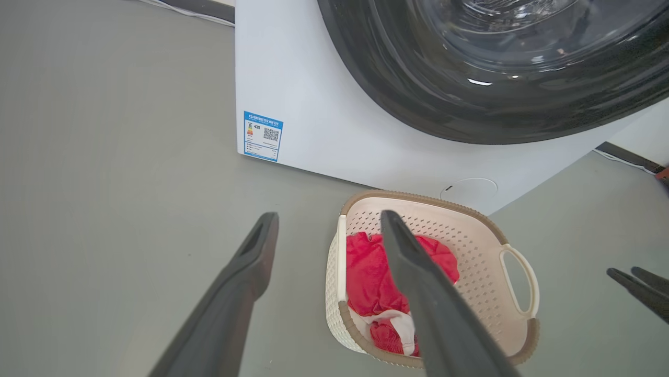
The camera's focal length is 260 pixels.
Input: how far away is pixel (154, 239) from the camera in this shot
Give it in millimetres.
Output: 409
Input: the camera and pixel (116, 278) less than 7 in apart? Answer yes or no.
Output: No
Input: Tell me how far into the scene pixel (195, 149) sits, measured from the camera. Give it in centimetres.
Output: 51.3
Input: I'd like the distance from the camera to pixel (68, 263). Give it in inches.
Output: 14.1
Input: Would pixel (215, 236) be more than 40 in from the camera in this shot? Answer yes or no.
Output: No
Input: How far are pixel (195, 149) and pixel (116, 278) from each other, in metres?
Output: 0.264
